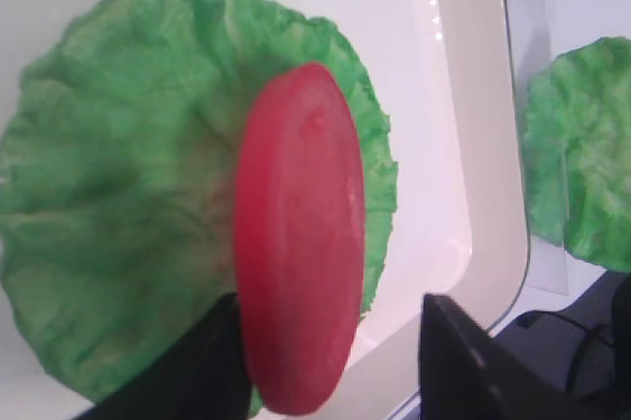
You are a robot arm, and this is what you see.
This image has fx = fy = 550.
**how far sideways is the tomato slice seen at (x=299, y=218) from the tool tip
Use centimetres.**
left: 0.8 centimetres

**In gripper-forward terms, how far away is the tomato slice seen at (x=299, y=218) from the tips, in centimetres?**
0.6 centimetres

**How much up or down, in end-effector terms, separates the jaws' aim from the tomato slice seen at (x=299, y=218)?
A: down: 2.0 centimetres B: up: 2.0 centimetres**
B

